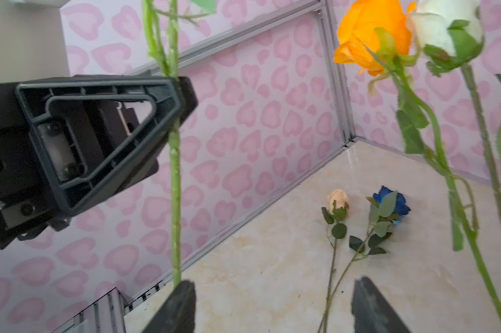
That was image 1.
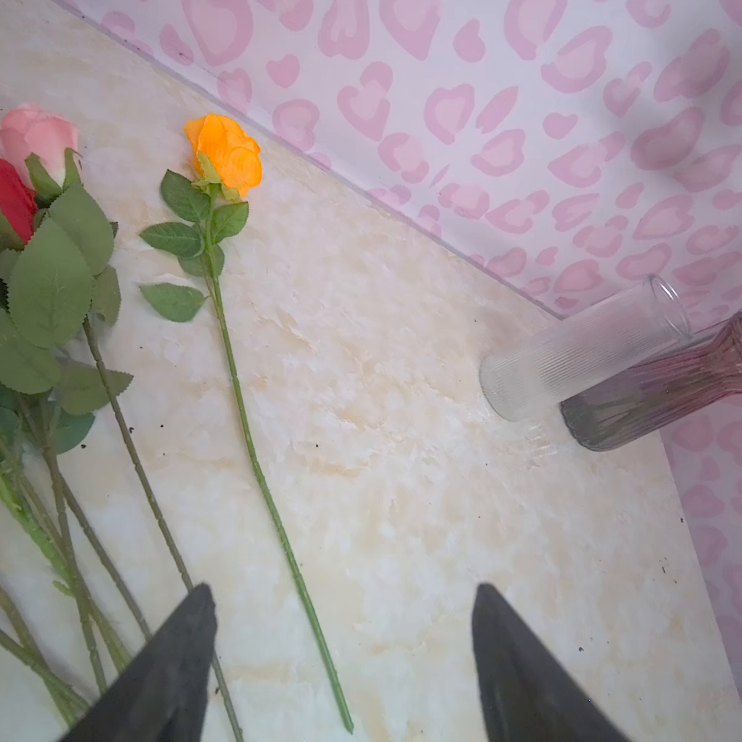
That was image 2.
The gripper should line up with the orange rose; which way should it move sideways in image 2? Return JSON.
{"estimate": "left"}

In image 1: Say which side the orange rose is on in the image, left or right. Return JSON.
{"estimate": "right"}

